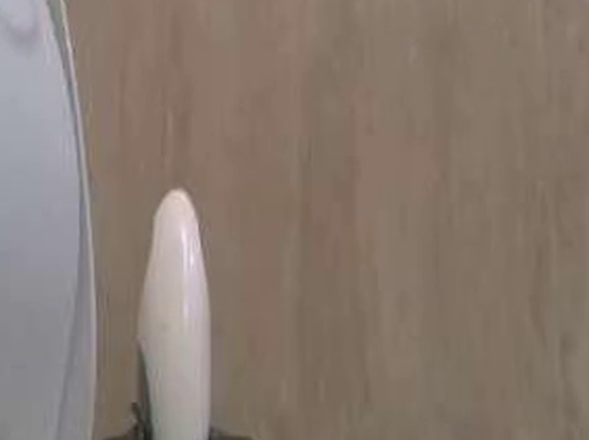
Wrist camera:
From this vantage point, how far off is the point at (354,261) in centimetres?

47.2 cm

Report the point-to-point distance between the point at (124,3) and the point at (303,359). Answer in centimetres.

25.9 cm

between the point at (539,113) and the point at (168,101) which is further from camera

The point at (168,101)

Check whether the distance from the camera to the point at (124,3) exceeds 84 cm.

No

